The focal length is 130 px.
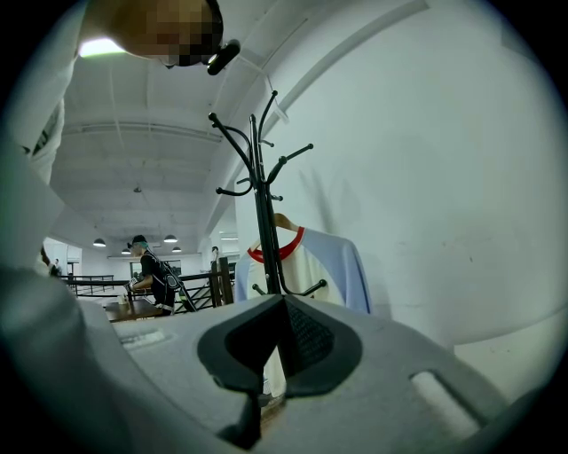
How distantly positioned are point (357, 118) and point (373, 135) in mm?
123

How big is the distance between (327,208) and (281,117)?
0.787 metres

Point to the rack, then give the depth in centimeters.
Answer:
(259, 203), 39.6 centimeters

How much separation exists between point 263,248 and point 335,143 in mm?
557

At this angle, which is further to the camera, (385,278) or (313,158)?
(313,158)

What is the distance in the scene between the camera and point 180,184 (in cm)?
339.9

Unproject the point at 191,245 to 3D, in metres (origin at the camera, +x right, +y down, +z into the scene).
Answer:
(-4.233, 0.856, 5.333)

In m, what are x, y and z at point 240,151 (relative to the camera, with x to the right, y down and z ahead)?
(-0.132, -0.228, 0.364)

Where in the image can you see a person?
(152, 279)

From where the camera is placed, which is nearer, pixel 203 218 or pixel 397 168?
pixel 397 168

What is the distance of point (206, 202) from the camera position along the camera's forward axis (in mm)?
3302

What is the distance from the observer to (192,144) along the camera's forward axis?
227.1 centimetres

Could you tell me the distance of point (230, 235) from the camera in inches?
209.64

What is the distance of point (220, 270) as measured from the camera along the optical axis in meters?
2.351

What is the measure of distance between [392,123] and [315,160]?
378 mm

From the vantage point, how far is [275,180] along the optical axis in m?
0.887

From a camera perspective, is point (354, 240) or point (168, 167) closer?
point (354, 240)

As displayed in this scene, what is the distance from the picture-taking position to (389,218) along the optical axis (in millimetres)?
380

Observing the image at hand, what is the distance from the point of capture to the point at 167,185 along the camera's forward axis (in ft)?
10.383
